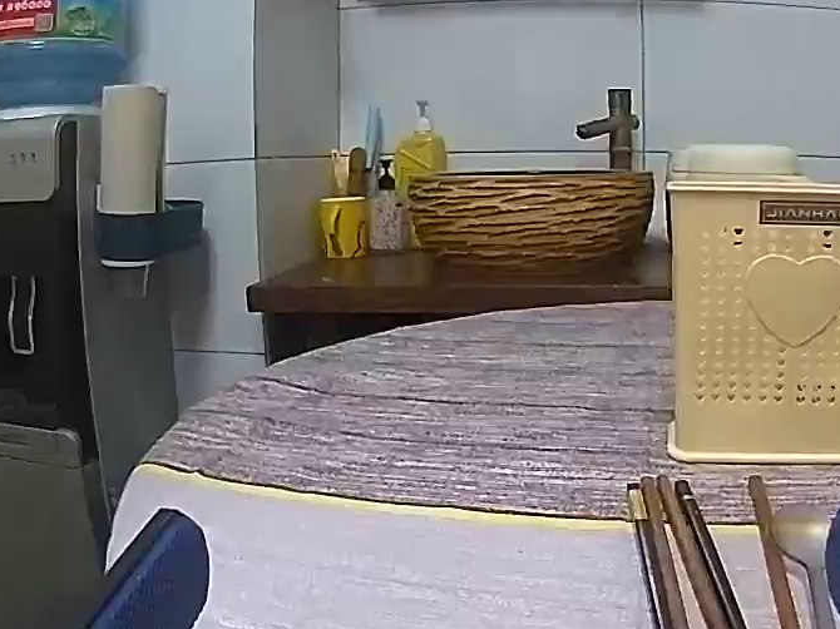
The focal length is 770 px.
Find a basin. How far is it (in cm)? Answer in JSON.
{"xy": [512, 221], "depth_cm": 105.1}
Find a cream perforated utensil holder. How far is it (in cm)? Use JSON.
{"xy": [790, 277], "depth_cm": 39.3}
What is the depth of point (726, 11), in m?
1.386
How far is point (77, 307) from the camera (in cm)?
88.7
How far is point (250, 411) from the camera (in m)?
0.513
